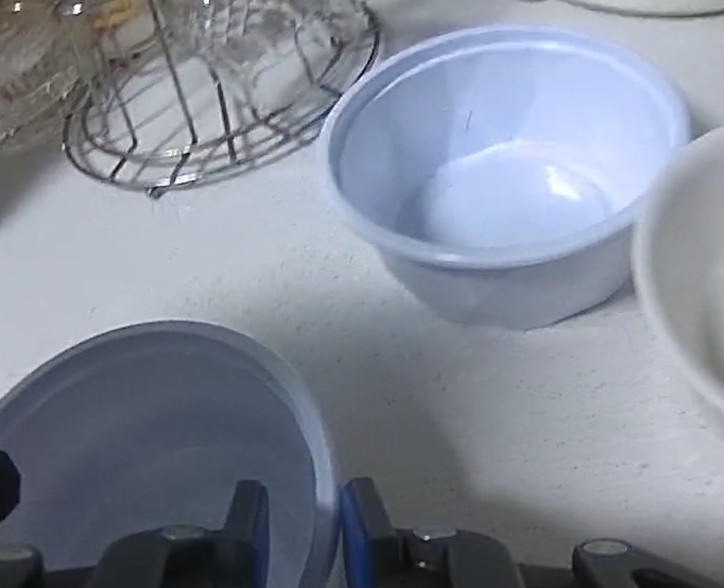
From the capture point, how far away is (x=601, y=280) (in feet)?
0.732

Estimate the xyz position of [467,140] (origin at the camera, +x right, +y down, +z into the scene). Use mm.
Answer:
(41, -59, 297)

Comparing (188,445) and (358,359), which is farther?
(358,359)

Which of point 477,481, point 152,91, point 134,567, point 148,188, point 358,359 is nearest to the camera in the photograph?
point 134,567

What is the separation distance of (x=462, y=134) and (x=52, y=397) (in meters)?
0.184

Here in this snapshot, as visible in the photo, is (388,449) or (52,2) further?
(52,2)

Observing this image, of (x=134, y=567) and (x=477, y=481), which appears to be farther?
(x=477, y=481)

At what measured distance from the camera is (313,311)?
0.267 meters

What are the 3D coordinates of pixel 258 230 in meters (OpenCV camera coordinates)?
(-0.040, -0.025, 0.301)

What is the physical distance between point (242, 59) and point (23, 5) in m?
0.153

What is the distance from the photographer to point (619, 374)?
0.222m

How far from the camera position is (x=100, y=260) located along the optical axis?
31.3 cm

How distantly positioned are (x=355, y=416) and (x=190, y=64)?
247 millimetres

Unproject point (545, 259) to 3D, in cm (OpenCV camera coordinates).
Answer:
(4.7, -0.9, 19.9)

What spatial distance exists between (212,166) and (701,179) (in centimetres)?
20.9

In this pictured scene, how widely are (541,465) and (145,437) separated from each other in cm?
10.6

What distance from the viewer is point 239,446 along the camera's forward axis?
0.179 m

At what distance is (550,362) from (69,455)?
0.456 feet

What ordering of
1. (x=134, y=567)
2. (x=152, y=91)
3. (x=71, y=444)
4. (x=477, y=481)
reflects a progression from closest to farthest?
(x=134, y=567) → (x=71, y=444) → (x=477, y=481) → (x=152, y=91)

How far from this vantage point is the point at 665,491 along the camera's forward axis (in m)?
0.195

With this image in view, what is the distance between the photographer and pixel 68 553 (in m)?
0.178

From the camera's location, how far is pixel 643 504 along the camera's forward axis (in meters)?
0.194

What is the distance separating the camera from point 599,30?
337 mm
